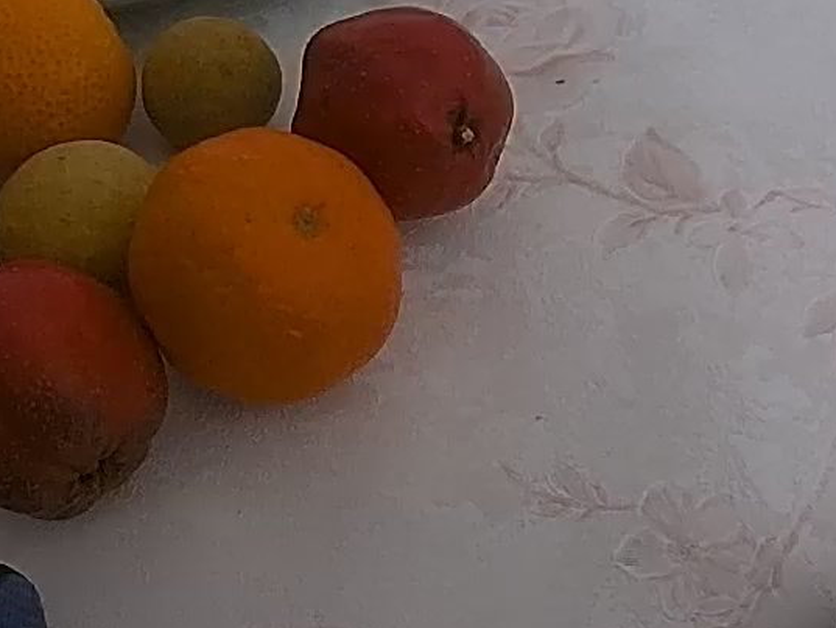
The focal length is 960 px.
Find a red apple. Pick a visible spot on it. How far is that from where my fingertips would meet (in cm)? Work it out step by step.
Where the fingertips would meet: pixel (450, 566), depth ≈ 12.9 cm
Red apple: pixel (396, 91), depth ≈ 12.9 cm
Ahead = object depth - fingertip depth = 12.9 - 12.9 = 0.0 cm
Right of the fingertips ≈ -0.7 cm
Down from the fingertips ≈ -6.5 cm
Total distance = √(ahead² + right² + down²) = √(0.0² + (-0.7)² + (-6.5)²) = 6.5 cm
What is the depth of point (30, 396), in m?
0.101
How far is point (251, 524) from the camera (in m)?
0.120
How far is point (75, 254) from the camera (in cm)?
12.3
